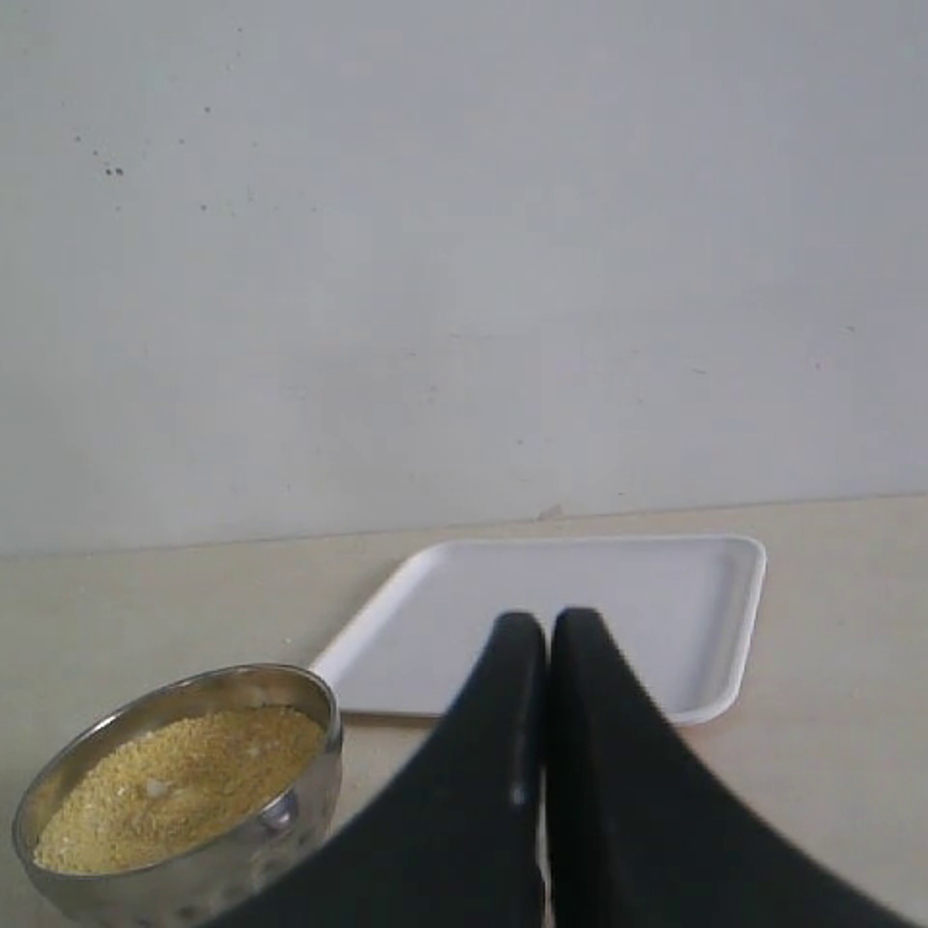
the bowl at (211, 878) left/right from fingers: 13.0cm to the left
